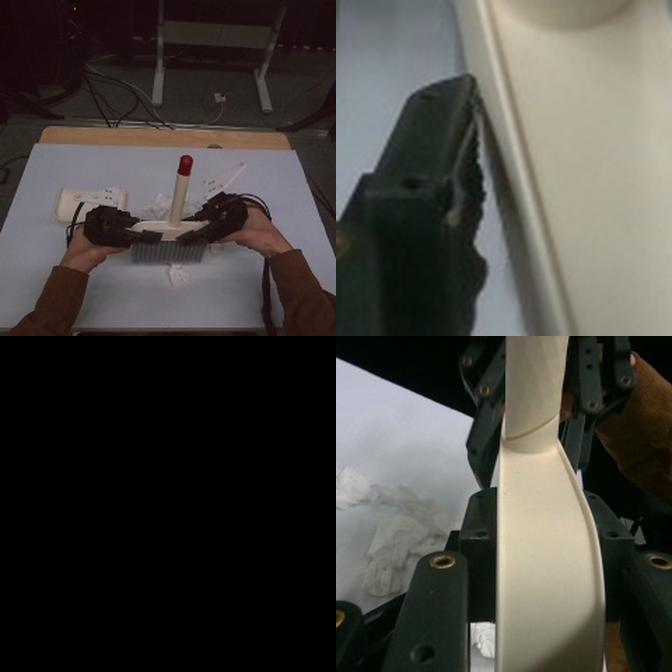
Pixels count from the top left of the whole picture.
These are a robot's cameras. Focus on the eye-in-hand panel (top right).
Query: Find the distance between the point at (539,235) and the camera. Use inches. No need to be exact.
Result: 3 in
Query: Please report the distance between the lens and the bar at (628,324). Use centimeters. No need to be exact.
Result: 8 cm
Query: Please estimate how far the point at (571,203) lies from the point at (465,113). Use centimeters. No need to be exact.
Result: 2 cm
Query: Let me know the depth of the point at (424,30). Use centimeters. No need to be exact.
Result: 33 cm
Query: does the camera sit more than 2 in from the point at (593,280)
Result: Yep
